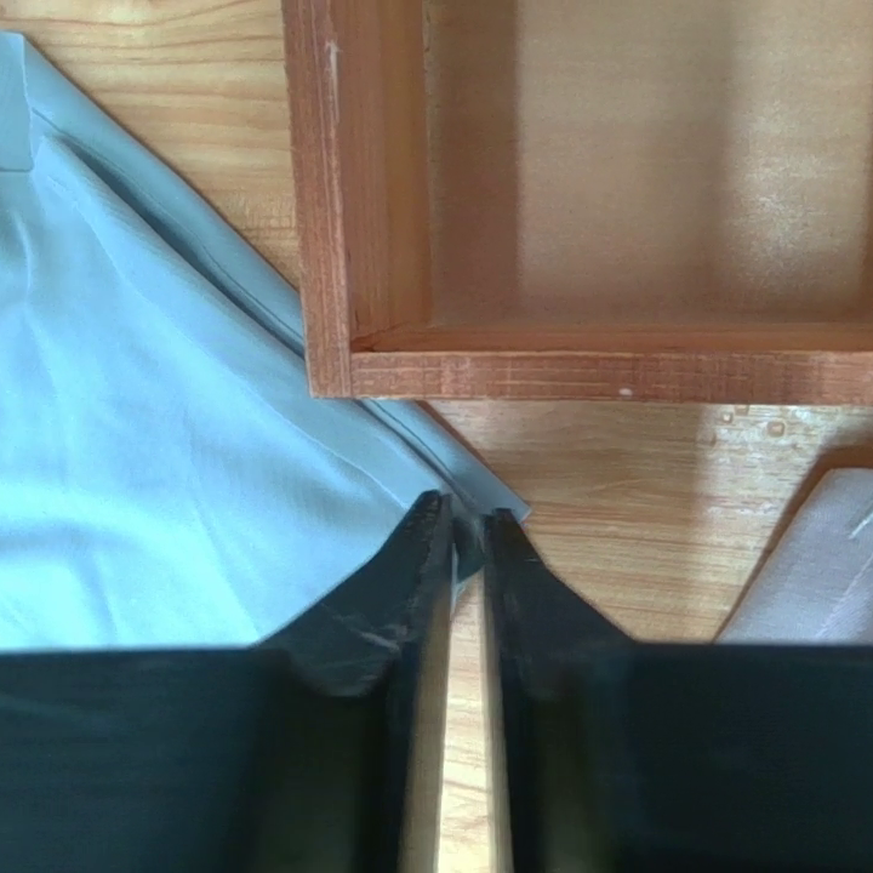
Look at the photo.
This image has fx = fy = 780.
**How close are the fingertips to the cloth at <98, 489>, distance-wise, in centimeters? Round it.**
9 centimeters

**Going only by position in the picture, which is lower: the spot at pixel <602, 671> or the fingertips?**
the spot at pixel <602, 671>

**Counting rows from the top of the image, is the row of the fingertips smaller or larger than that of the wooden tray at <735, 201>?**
larger

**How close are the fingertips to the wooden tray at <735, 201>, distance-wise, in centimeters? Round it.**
8 centimeters

